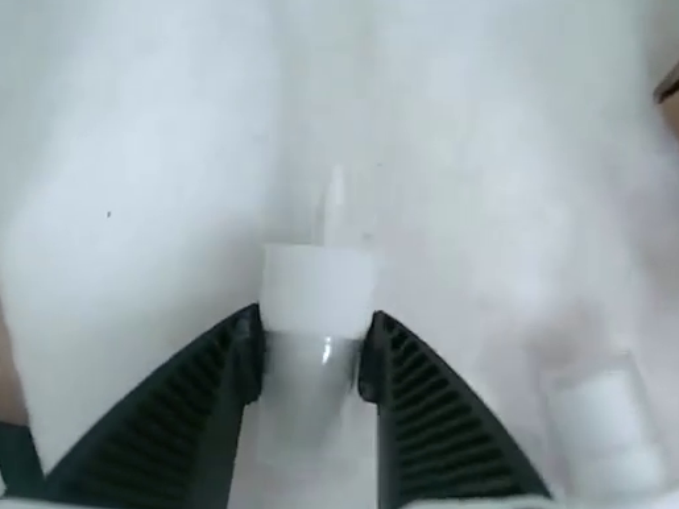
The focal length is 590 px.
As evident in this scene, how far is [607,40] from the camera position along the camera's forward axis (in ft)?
0.501

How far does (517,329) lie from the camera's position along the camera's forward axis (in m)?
0.142

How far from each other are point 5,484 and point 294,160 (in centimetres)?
9.6

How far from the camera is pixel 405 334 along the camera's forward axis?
0.404ft

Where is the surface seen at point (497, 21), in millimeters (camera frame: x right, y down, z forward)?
(40, -59, 154)

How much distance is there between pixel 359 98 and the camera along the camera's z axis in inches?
5.86

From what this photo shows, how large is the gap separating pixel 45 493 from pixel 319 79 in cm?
10.8

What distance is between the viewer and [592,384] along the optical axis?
0.128 metres

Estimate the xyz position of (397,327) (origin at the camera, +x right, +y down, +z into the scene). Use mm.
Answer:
(12, 16, 126)

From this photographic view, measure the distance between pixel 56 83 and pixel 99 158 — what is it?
0.022 metres

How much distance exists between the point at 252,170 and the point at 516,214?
0.065 metres

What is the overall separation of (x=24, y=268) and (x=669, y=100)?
0.153m

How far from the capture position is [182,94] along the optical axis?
0.147 meters

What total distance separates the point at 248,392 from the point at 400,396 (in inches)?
1.45

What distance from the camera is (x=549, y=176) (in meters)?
0.148

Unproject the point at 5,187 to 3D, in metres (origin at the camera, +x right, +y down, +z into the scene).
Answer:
(-0.080, -0.016, 0.141)

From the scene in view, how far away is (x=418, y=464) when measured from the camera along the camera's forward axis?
3.61 inches

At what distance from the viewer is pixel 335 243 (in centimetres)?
14.0
